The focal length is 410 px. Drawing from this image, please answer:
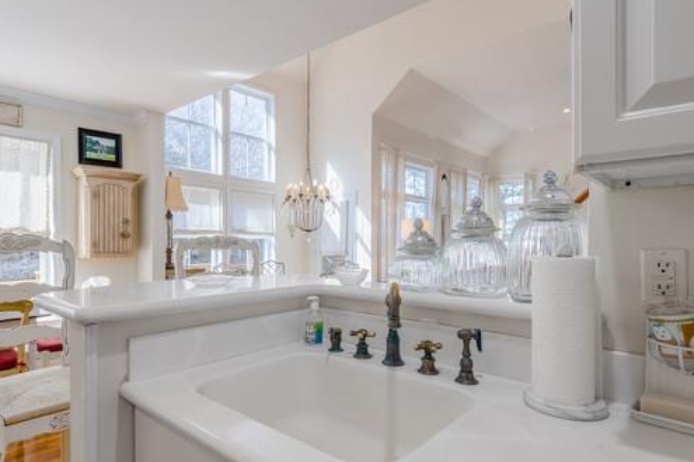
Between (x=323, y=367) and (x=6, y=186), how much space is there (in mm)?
3455

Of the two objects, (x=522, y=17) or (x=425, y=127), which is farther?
(x=425, y=127)

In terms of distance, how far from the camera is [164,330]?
1018 mm

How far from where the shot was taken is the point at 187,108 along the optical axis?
15.9 feet

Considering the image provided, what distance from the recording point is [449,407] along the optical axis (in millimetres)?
935

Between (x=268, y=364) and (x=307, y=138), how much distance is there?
518 centimetres

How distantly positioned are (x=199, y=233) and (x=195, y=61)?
92.2 inches

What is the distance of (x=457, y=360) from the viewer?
107 centimetres

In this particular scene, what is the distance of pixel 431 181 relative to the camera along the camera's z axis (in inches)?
249

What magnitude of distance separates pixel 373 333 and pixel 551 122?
6.66m

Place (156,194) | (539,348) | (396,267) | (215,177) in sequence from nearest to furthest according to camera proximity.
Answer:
(539,348) < (396,267) < (156,194) < (215,177)

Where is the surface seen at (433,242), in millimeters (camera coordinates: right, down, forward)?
(275, 38, 1326)

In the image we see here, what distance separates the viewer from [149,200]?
3.86 meters

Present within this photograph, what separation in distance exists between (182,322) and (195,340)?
60 millimetres

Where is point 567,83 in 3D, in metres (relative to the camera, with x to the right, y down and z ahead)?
(2.61, -1.74, 5.14)

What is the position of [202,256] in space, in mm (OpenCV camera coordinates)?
(-1765, 312, 4903)

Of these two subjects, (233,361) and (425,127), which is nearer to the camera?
(233,361)

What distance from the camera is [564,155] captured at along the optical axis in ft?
22.4

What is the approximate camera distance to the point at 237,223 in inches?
205

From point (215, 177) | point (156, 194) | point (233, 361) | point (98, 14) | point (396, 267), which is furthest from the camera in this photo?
point (215, 177)

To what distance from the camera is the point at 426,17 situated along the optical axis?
15.5 feet

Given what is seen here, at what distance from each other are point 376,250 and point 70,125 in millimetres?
3492

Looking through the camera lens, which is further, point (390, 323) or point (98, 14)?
point (98, 14)
